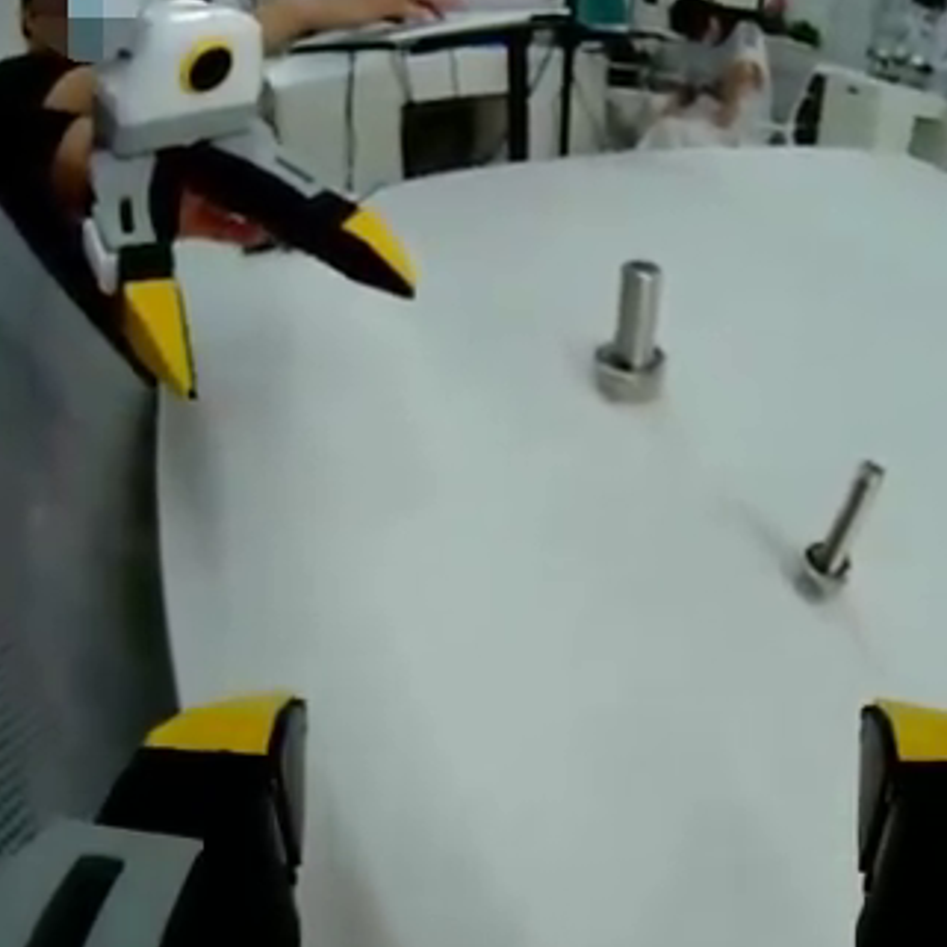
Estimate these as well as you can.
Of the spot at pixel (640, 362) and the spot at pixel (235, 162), the spot at pixel (235, 162) is higher.
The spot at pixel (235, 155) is 12.5 cm above the work surface.
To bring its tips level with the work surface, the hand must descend 5.5 cm.
